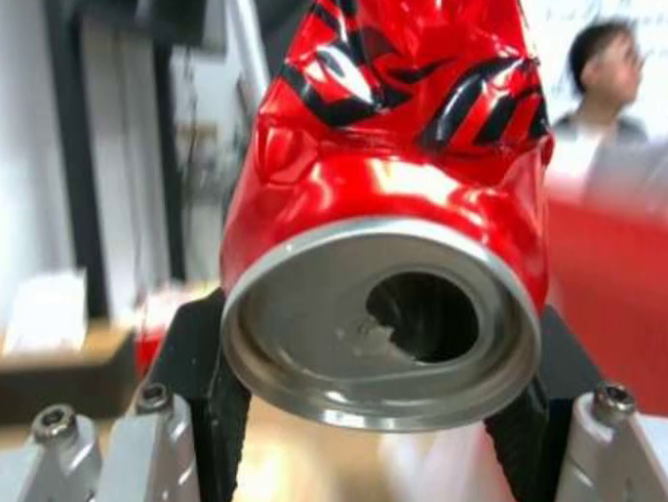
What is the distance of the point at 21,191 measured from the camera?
676mm

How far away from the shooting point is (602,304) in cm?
24.0

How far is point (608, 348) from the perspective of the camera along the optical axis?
0.784ft

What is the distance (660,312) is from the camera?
0.697ft

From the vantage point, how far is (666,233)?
0.685 feet

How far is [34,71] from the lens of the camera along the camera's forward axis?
2.299ft
